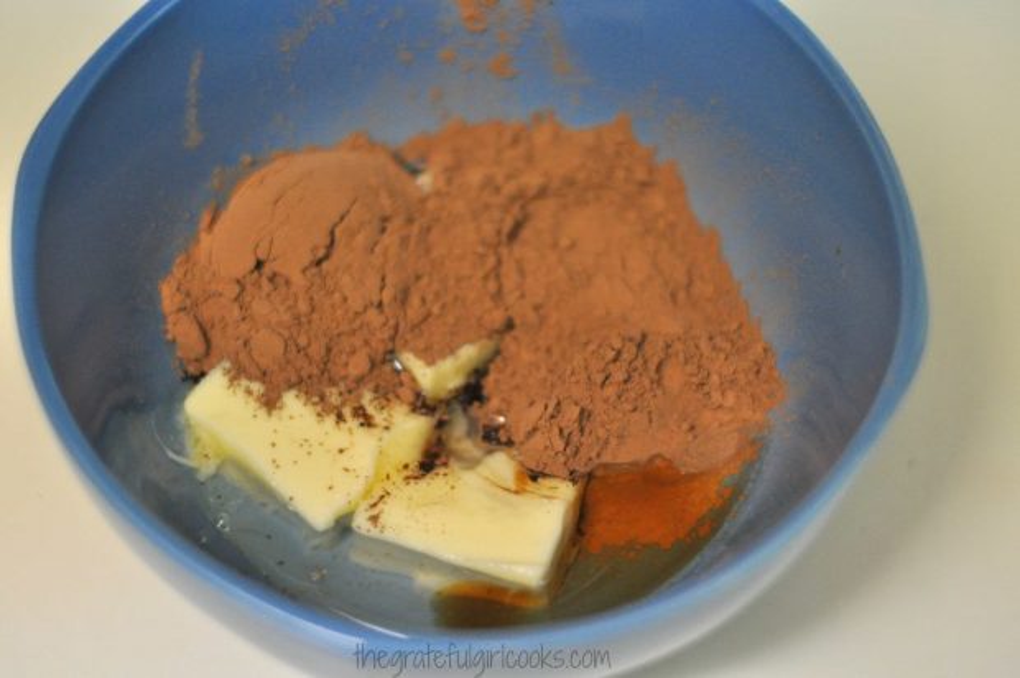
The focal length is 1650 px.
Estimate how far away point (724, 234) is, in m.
0.297
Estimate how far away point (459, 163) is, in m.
0.300
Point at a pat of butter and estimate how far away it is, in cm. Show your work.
Position in the image: (296, 445)
Edges: (188, 422), (415, 455)
Span in pixels = √((415 − 188)² + (455 − 422)²) = 229 px
True span ≈ 3.8 cm
Distance = focal length × true span ÷ span in pixels = 1650 × 3.8 ÷ 229 = 27.4 cm
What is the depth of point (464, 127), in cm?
30.7
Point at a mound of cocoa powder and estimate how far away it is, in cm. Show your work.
Position in the image: (482, 273)
Edges: (196, 239), (769, 348)
Span in pixels = √((769 − 196)² + (348 − 239)²) = 583 px
True span ≈ 9.9 cm
Distance = focal length × true span ÷ span in pixels = 1650 × 9.9 ÷ 583 = 28.0 cm
